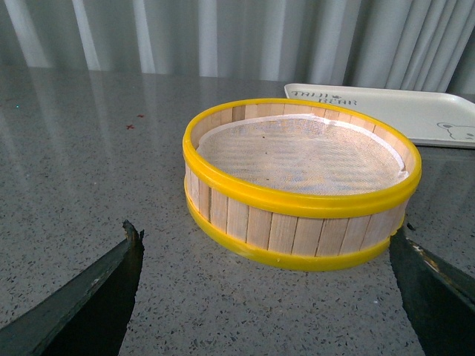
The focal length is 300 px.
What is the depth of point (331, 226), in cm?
20.5
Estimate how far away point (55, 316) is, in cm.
6.3
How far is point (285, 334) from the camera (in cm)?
18.4
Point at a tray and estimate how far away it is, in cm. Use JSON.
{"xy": [434, 119], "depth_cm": 54.7}
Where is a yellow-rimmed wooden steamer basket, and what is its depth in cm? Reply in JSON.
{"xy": [277, 228], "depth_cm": 21.0}
